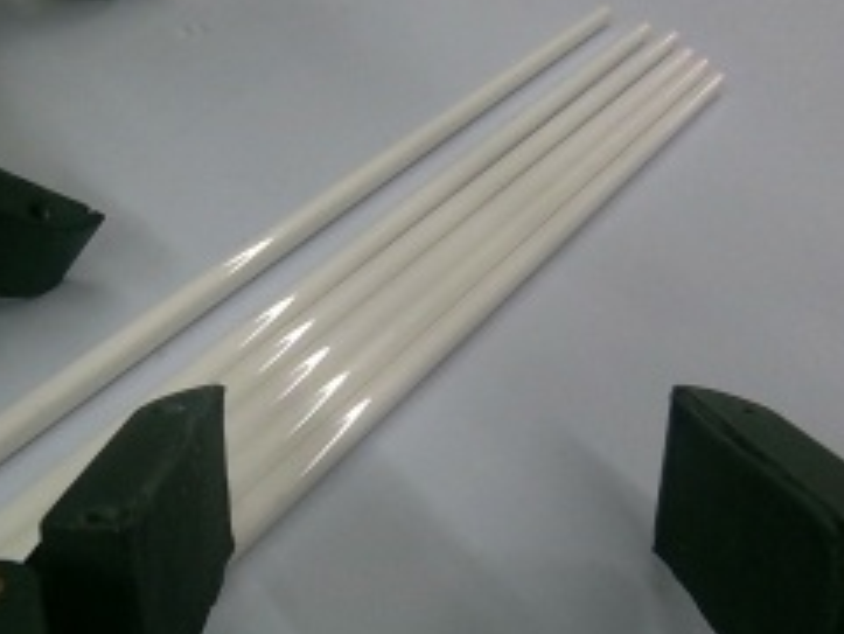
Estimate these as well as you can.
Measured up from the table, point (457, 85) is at 0.00 meters.
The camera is 0.11 meters above the table.
